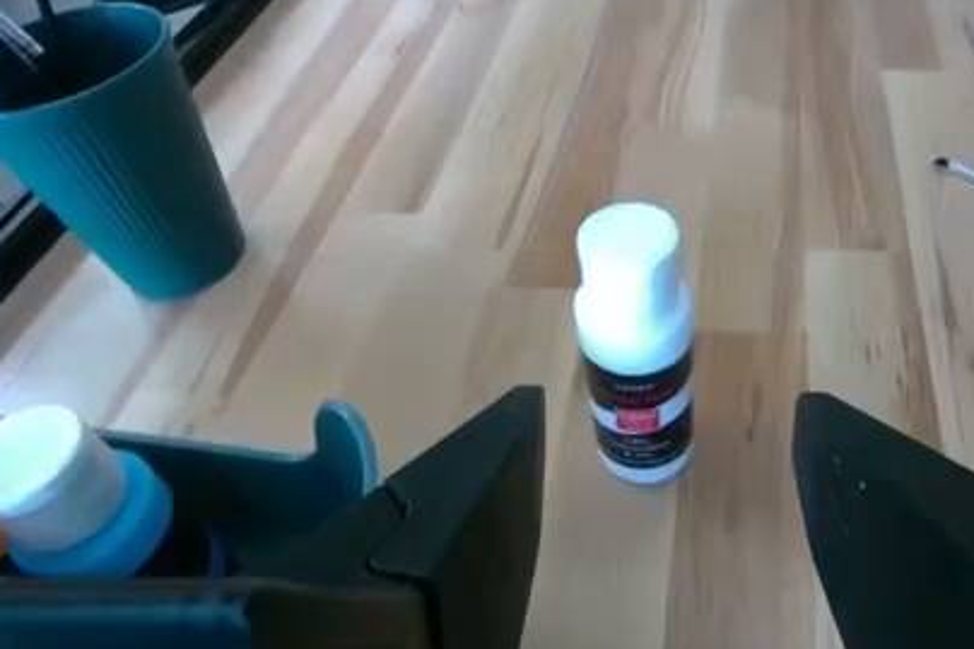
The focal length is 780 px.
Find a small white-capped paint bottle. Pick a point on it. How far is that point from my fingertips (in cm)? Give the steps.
Where the fingertips would meet: at (675, 439), depth ~ 11.0 cm
Small white-capped paint bottle: at (632, 305), depth ~ 20.6 cm
Forward = object depth - fingertip depth = 20.6 - 11.0 = 9.6 cm
Right of the fingertips ~ -0.2 cm
Down from the fingertips ~ -1.8 cm
Distance = sqrt(forward**2 + right**2 + down**2) = sqrt(9.6**2 + (-0.2)**2 + (-1.8)**2) = 9.8 cm
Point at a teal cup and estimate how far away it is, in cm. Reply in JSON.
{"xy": [102, 148], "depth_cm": 28.5}
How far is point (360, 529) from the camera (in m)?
0.066
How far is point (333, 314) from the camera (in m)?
0.335
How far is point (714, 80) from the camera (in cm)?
43.3
